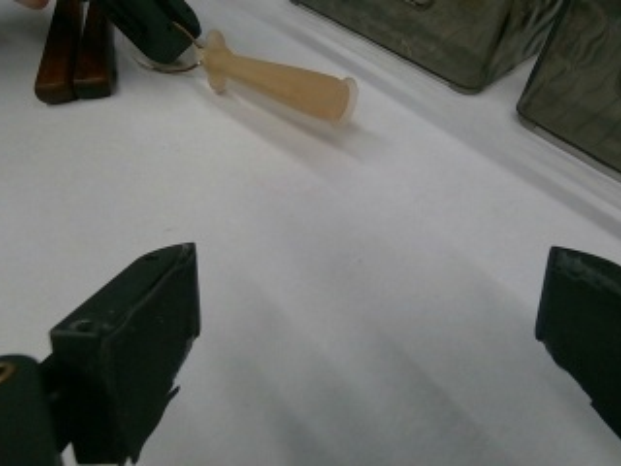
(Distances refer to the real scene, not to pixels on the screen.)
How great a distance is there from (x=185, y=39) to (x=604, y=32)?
7.15 inches

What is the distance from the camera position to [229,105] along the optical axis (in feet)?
0.676

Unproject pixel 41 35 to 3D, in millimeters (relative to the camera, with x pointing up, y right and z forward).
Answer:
(115, -157, 250)

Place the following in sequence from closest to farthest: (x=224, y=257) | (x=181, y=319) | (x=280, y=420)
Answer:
(x=181, y=319) → (x=280, y=420) → (x=224, y=257)

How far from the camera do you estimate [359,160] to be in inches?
7.14

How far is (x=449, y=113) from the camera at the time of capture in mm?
201

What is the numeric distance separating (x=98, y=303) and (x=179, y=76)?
0.608 feet

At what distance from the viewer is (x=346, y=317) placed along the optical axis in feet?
0.445

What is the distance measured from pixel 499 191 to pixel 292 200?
3.34 inches

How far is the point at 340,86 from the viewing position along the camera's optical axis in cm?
17.7

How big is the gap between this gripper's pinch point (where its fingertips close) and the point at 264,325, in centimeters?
4.2

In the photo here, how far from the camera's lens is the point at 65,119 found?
0.202m

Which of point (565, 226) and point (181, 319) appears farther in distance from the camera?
point (565, 226)

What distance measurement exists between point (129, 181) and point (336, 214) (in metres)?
0.086

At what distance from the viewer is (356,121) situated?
0.648ft

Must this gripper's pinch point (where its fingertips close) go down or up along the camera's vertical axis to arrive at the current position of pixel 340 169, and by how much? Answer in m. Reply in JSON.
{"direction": "up", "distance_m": 0.033}

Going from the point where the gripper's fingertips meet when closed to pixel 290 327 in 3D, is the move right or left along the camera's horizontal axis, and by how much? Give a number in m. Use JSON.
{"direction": "left", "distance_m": 0.019}

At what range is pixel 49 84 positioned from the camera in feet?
0.662

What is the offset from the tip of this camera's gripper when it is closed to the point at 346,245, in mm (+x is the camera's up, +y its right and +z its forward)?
(2, 0, 41)

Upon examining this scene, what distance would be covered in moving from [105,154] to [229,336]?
107mm

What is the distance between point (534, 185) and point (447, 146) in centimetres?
4.0

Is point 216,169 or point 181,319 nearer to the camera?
point 181,319

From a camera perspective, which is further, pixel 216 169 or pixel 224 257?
pixel 216 169

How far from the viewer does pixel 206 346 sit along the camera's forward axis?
13.1cm

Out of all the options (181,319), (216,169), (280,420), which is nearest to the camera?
(181,319)

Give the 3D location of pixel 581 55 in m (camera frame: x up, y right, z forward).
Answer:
(0.070, 0.106, 0.160)

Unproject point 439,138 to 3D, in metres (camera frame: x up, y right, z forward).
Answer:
(0.043, 0.059, 0.189)
